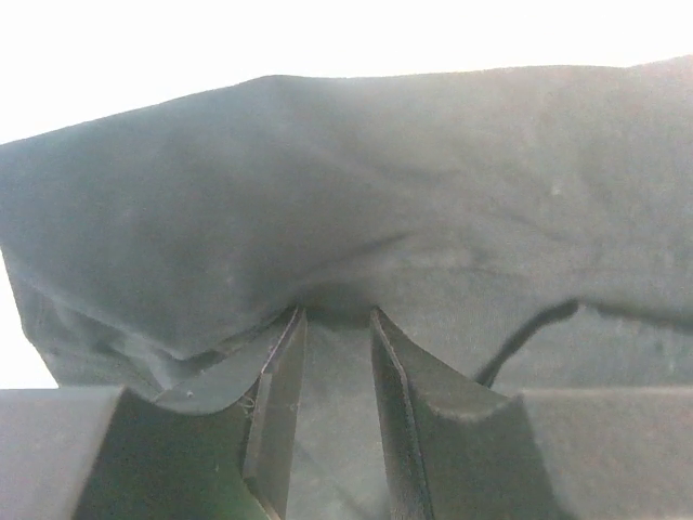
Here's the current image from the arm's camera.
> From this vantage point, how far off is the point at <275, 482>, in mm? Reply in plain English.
The camera sees the point at <275, 482> at a depth of 76 millimeters.
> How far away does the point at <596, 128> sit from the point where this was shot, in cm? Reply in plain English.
The point at <596, 128> sits 11.8 centimeters from the camera.
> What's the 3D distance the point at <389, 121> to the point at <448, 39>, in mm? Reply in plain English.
The segment joining the point at <389, 121> and the point at <448, 39> has a length of 25 millimeters.
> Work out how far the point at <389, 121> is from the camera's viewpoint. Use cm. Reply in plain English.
From the viewpoint of this photo, the point at <389, 121> is 11.5 centimeters away.
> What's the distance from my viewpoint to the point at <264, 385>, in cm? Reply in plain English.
From the viewpoint of this photo, the point at <264, 385> is 8.2 centimeters away.
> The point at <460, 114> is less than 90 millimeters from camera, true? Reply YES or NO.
NO.
